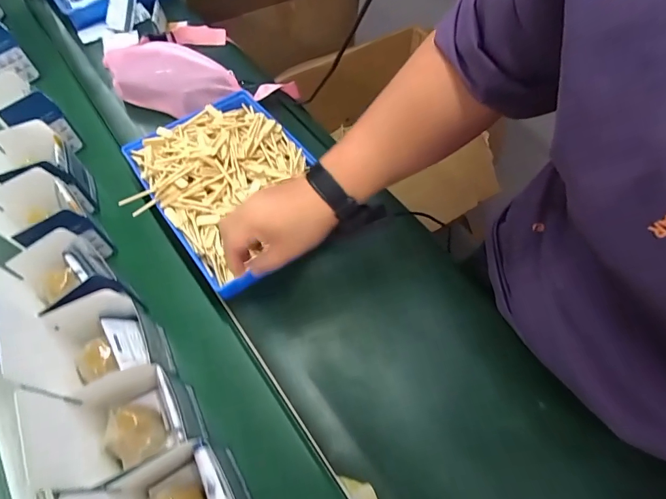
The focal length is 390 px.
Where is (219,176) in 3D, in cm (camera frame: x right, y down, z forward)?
(-16.9, -10.9, 56.0)

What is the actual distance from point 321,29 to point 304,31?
61mm

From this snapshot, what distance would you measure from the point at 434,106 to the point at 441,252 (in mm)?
272

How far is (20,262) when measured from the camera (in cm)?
41.5

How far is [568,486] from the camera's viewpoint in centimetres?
43.6

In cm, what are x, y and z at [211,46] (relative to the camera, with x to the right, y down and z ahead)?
(-25.8, -43.0, 79.9)

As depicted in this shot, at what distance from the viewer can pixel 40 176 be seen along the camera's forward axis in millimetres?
481

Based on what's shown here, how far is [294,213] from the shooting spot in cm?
39.7

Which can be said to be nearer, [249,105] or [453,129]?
[453,129]

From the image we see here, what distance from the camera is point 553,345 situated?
0.44 m

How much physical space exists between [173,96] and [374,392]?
0.59m

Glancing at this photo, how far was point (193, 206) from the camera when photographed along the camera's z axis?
541 millimetres

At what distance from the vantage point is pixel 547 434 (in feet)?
1.52

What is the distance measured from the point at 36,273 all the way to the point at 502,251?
56.8 cm

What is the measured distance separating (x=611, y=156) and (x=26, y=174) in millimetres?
598

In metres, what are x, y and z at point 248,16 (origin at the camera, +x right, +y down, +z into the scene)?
(-0.244, -0.665, 1.084)

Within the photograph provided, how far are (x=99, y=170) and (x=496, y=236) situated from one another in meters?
0.78

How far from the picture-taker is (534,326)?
46.2 cm

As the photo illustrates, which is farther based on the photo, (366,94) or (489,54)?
(366,94)

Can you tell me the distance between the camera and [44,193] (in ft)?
1.60

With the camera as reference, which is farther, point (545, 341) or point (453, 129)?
point (545, 341)

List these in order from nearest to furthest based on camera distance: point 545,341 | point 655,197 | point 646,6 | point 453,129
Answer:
point 646,6
point 655,197
point 453,129
point 545,341

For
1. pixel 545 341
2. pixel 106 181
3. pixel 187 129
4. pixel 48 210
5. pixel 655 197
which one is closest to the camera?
pixel 655 197
